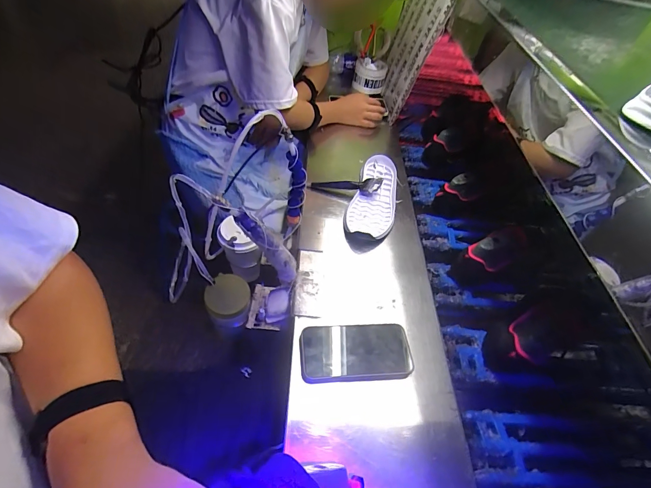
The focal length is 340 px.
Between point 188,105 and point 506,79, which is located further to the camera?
point 506,79

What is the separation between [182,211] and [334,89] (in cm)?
84.8

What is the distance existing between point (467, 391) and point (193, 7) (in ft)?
3.100

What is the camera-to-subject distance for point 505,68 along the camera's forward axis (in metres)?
1.041

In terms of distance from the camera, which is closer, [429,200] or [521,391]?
[521,391]

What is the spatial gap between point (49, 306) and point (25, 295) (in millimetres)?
22

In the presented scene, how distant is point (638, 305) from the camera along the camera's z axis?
71.0 centimetres

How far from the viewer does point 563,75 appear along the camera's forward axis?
4.083ft

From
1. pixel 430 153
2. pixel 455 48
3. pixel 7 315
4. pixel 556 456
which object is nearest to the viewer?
pixel 7 315

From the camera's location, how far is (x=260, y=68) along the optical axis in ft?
2.395

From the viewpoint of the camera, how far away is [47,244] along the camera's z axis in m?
0.317

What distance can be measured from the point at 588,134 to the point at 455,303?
21.73 inches

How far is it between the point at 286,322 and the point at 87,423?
0.334 meters

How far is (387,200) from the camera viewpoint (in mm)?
761

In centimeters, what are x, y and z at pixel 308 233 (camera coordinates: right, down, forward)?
(-3.3, -2.0, 66.8)

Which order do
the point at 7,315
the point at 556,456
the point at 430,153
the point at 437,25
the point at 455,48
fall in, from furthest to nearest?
the point at 455,48 > the point at 430,153 > the point at 437,25 > the point at 556,456 > the point at 7,315

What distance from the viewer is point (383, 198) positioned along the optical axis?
2.519ft

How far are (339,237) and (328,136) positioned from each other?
404mm

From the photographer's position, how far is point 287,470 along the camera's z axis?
304 millimetres

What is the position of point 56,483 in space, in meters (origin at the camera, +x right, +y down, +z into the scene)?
(-0.199, 0.178, 0.255)

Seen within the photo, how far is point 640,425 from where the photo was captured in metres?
0.566

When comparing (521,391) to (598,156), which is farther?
(598,156)

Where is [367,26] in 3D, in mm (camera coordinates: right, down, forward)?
(124, -640, 1012)
